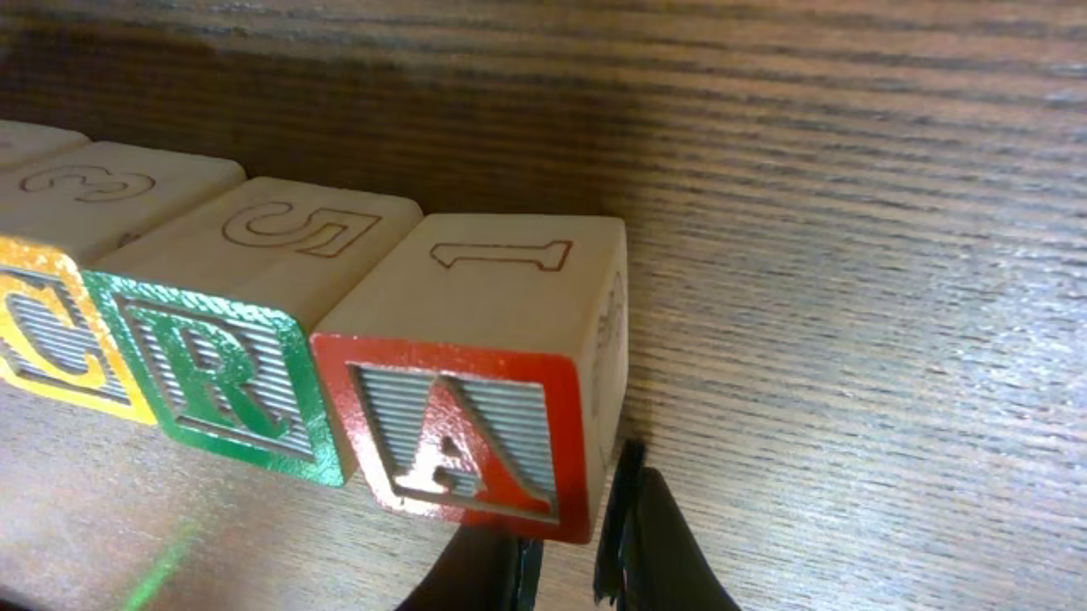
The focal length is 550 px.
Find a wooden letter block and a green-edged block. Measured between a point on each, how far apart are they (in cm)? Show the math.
Wooden letter block: at (92, 196), depth ≈ 7.5 cm
Green-edged block: at (213, 348), depth ≈ 6.5 cm
Offset in the image plane ≈ 3.0 cm
Depth offset = 7.5 - 6.5 = 1.0 cm
Total distance = √(offset in the image plane² + depth offset²) = √(3.0² + 1.0²) = 3.2 cm
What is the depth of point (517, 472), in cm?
6.1
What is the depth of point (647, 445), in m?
0.10
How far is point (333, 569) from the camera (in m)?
0.16
